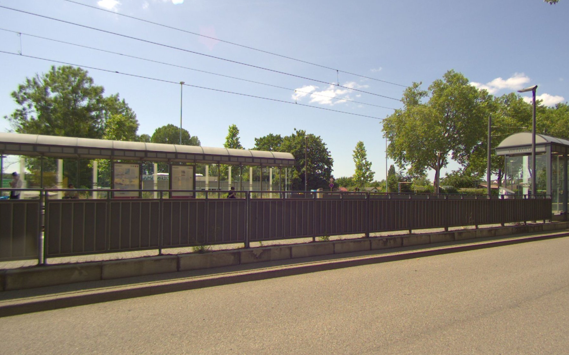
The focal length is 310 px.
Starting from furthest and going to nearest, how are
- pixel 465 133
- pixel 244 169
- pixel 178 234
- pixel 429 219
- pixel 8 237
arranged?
pixel 465 133, pixel 244 169, pixel 429 219, pixel 178 234, pixel 8 237

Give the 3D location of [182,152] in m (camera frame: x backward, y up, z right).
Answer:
(-15.56, 1.19, -5.07)

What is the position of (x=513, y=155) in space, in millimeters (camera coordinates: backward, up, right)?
(-13319, 866, 9634)

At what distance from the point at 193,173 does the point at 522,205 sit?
1481 cm

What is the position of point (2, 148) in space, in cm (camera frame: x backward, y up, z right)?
(-1207, 107, -1092)

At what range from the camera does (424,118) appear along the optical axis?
43582mm

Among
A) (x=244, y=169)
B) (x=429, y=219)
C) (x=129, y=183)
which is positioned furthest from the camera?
(x=244, y=169)

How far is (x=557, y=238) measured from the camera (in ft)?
32.6

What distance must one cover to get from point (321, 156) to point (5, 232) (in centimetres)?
7010

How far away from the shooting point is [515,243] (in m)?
8.74

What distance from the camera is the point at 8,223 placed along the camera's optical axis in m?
3.80

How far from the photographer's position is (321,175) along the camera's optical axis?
70677 mm

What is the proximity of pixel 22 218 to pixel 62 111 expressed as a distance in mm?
43654

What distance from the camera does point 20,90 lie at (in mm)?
38566

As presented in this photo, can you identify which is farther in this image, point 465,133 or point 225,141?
point 465,133

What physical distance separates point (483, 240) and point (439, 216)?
1487 millimetres

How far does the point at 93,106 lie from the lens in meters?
41.2

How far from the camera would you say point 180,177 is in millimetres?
17166

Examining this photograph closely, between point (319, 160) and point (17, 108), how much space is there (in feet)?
187

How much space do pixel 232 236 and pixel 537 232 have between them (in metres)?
10.4

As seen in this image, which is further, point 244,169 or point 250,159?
point 244,169

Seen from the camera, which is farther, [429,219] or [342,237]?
[429,219]

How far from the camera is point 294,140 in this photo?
7173cm
